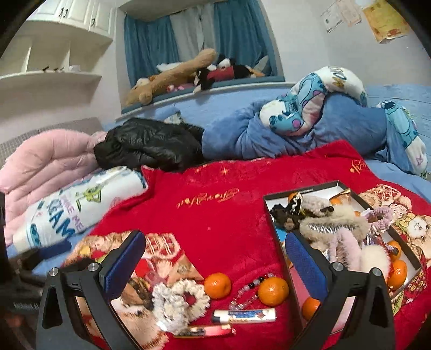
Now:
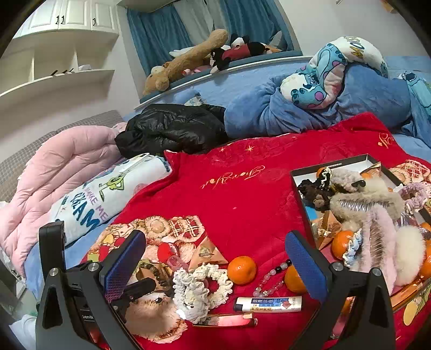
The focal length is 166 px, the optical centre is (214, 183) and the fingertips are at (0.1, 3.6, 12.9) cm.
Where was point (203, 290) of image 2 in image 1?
[182, 303]
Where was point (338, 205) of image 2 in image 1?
[307, 228]
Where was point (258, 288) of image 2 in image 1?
[233, 302]
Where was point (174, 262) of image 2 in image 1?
[152, 277]
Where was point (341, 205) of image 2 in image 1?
[310, 228]
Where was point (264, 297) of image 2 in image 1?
[240, 310]
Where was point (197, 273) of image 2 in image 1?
[175, 288]
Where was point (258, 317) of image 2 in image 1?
[235, 327]
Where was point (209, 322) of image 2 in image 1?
[189, 333]
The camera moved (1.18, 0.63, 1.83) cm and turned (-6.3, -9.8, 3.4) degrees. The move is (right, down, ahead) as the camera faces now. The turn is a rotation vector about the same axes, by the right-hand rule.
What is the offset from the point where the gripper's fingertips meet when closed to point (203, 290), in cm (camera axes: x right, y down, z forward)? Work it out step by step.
Same point in image 1: (182, 303)
Lens distortion: too large to triangulate
Estimated depth ≈ 16.5 cm
Right of the camera ≈ -1.4 cm
Down from the camera ≈ 12.5 cm
From the fingertips = (right, down, depth) − fingertips = (-1.4, 12.5, 16.5) − (0.1, 3.6, 12.9) = (-1.5, 8.9, 3.6) cm
Between the fingers? no
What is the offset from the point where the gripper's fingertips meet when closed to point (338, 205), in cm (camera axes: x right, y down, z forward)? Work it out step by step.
Same point in image 1: (307, 228)
Lens distortion: too large to triangulate
Estimated depth ≈ 18.8 cm
Right of the camera ≈ 17.7 cm
Down from the camera ≈ 3.2 cm
From the fingertips = (right, down, depth) − fingertips = (17.7, 3.2, 18.8) − (0.1, 3.6, 12.9) = (17.6, -0.4, 5.9) cm
Between the fingers? no
